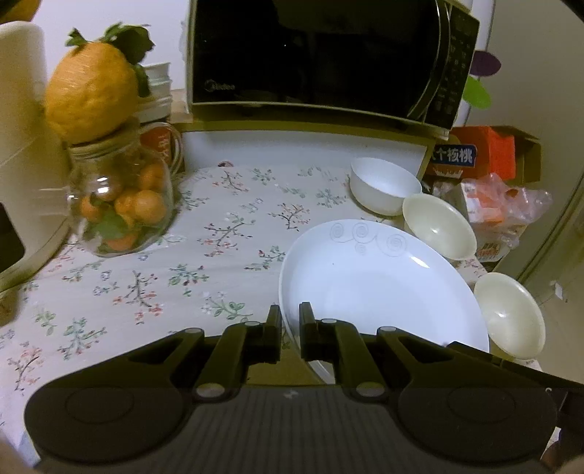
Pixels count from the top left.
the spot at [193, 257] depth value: 27.2 cm
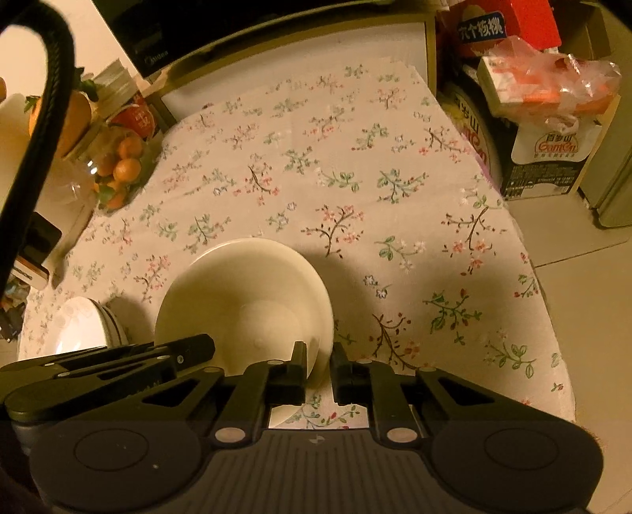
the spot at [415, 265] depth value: 22.2 cm
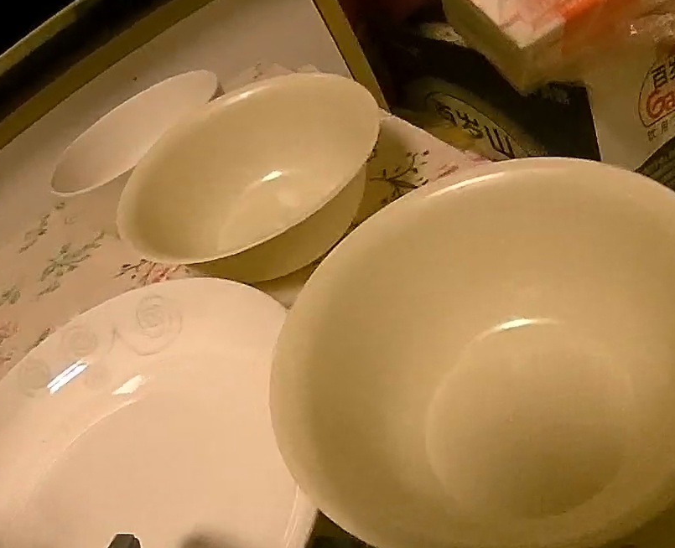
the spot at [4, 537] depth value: 16.7 cm
